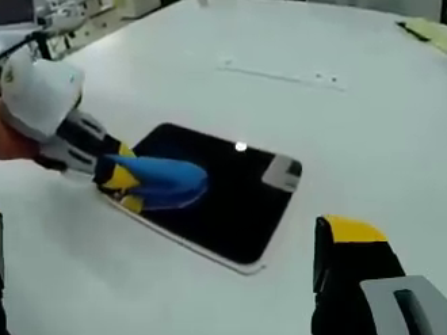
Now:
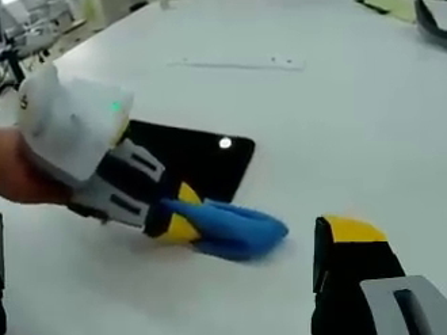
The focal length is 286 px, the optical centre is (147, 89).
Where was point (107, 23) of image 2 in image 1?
[137, 13]
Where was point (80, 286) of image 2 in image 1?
[104, 297]
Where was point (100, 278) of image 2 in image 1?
[126, 290]
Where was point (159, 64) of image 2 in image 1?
[196, 64]
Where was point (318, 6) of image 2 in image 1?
[357, 23]
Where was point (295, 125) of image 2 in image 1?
[334, 148]
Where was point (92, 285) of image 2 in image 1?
[117, 296]
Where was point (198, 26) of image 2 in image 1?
[236, 28]
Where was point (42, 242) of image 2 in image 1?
[65, 243]
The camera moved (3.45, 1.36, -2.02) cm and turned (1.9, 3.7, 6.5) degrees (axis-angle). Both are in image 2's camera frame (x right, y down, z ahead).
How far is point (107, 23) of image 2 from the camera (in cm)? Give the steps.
Match in image 1: (137, 13)
Lens distortion: small
Without the rotation = (137, 13) rotated by (-1.9, -3.7, -6.5) degrees = (111, 25)
Disparity in x = 111 - 107 = 4 px, too small to triangulate
Depth by eye: about 407.4 cm
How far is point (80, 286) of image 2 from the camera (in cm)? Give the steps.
Match in image 1: (104, 297)
Lens distortion: too large to triangulate
Depth by eye: about 23.1 cm
